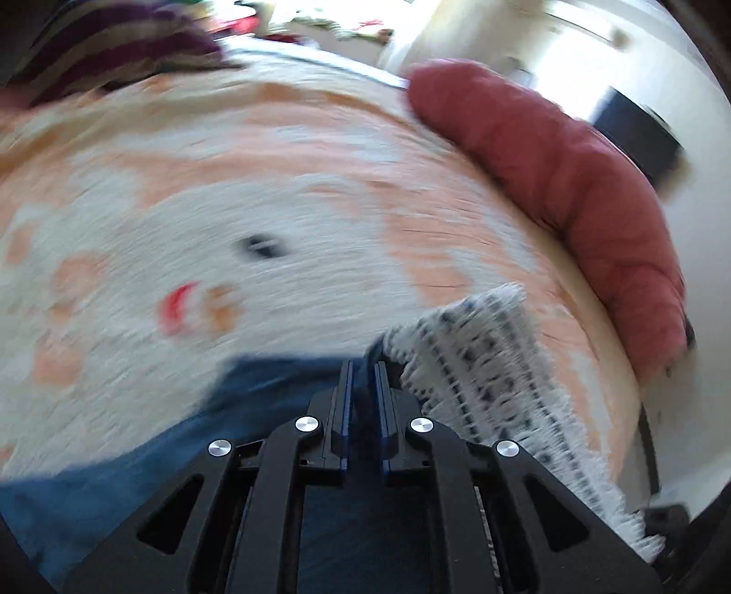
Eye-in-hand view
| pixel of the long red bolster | 570,182 |
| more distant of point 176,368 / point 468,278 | point 468,278 |
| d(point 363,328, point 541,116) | 62.0 cm |
